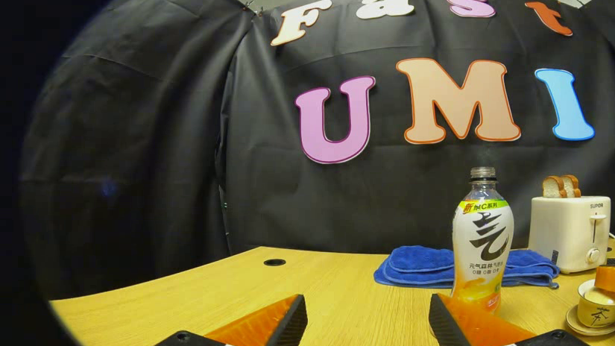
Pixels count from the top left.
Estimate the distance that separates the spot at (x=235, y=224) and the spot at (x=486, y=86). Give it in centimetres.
They're about 104.1 cm apart.
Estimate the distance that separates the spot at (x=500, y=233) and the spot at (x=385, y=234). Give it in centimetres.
They're about 57.0 cm apart.
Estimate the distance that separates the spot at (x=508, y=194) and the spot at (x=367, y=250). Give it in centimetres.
They're about 50.1 cm apart.
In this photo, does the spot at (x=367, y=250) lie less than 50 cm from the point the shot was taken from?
Nope.
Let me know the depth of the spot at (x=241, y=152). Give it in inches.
Looks like 36.0 in.
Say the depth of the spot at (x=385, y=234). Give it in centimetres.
Its depth is about 69.7 cm.
